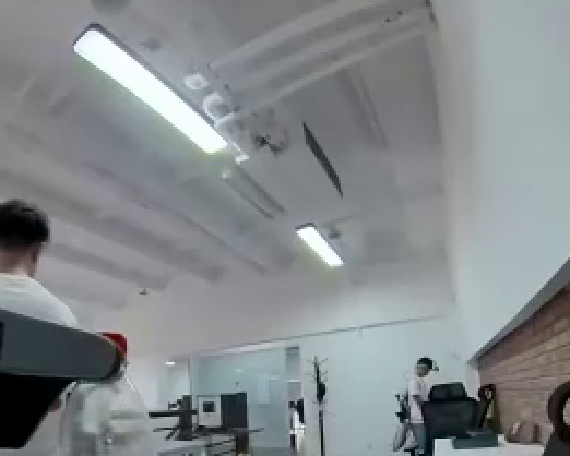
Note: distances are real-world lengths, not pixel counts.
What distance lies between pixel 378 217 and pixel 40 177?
12.990ft

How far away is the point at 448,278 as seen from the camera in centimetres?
473.1

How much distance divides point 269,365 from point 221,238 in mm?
2267

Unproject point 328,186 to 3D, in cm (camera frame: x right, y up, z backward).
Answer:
(36.6, 35.2, -294.7)

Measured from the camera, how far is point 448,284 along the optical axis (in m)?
4.684

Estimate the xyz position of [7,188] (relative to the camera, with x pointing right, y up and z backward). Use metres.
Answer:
(-3.017, 0.687, -3.105)

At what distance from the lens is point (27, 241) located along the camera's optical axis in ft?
2.711

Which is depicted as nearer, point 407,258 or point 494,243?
point 494,243

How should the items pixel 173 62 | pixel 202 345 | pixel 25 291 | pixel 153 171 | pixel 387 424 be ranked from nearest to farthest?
pixel 25 291
pixel 173 62
pixel 153 171
pixel 387 424
pixel 202 345

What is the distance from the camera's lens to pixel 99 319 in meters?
5.487

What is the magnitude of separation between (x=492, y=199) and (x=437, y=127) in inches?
56.07

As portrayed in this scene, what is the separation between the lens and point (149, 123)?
288.4 cm

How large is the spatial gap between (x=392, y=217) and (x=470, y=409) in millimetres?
2414

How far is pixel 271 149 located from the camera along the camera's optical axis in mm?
2505

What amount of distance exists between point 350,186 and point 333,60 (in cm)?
190.6

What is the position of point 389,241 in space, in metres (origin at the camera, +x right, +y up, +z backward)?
(1.494, -0.143, -4.850)

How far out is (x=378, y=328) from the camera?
478.9cm

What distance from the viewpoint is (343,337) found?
494.7cm

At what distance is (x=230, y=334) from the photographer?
559.5cm

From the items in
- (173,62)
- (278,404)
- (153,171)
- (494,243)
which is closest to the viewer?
(494,243)

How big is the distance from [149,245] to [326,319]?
3.007m

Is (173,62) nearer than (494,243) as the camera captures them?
No

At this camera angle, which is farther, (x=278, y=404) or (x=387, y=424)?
(x=278, y=404)
